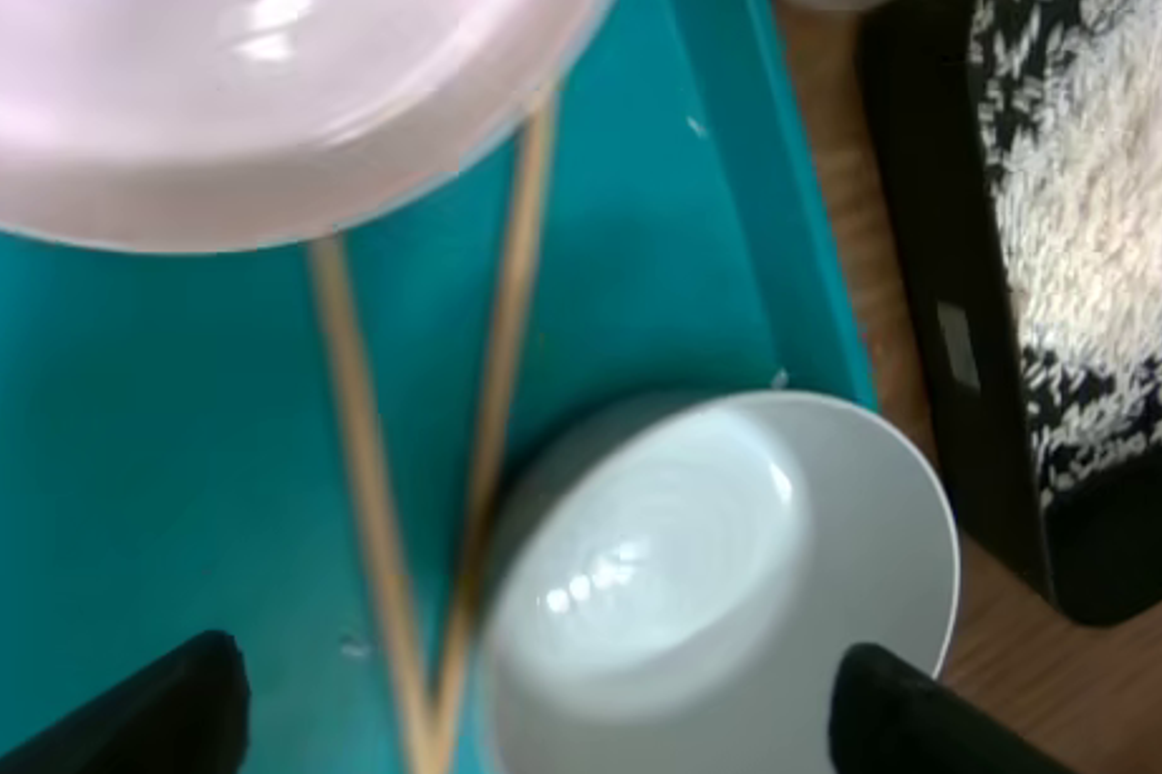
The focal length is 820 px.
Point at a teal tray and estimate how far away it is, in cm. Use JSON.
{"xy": [34, 510], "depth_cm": 17.1}
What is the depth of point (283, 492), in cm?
18.5
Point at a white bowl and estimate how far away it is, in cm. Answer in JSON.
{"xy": [714, 598], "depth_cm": 22.6}
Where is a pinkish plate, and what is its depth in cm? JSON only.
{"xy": [165, 56], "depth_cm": 15.3}
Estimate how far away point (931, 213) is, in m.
0.20
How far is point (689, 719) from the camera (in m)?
0.23
